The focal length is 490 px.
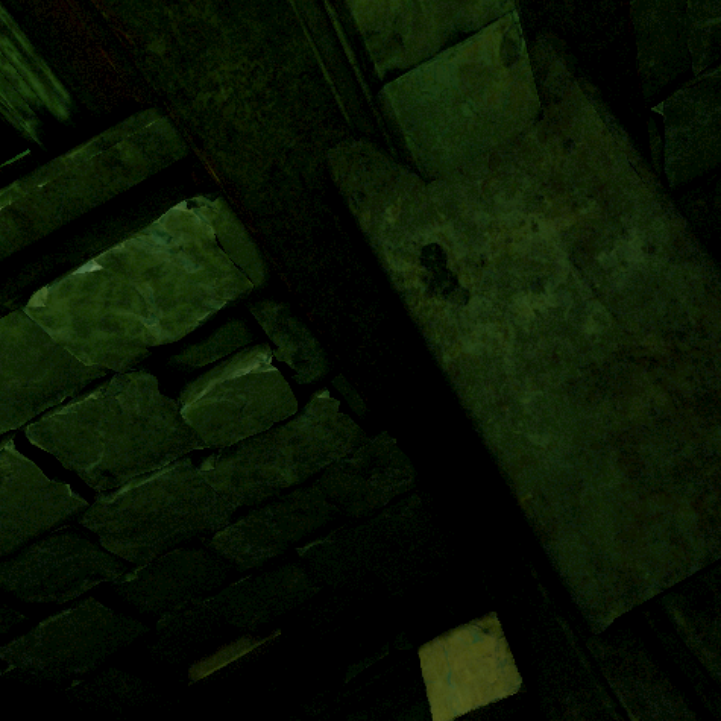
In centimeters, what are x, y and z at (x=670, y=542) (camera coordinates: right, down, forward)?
(94, 55, 141)

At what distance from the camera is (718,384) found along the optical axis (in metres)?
1.42

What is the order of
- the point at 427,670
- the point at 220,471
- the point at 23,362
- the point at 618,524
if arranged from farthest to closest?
the point at 427,670
the point at 220,471
the point at 23,362
the point at 618,524

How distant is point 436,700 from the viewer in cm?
241

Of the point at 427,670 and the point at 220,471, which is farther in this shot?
the point at 427,670

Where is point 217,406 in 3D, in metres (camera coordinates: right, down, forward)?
(-0.59, 0.19, 2.11)

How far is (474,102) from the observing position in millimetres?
1500

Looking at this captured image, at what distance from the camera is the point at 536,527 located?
4.90ft

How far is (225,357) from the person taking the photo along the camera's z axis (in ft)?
7.34

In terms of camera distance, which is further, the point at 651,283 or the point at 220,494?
the point at 220,494

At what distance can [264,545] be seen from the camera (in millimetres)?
2666

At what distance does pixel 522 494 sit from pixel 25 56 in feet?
7.09

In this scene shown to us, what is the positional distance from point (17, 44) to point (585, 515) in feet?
7.77

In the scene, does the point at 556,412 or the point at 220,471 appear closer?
the point at 556,412

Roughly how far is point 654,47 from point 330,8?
4.47 feet

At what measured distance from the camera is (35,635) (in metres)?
2.61

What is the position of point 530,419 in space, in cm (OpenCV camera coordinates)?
(54, 19, 150)

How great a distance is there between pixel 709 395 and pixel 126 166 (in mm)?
2012

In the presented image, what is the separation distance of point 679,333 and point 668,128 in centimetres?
108

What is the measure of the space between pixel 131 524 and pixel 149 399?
66 centimetres

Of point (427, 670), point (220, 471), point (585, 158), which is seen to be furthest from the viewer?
point (427, 670)

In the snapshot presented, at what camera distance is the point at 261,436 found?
2.25 meters

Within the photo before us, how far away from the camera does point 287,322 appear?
2.08 meters
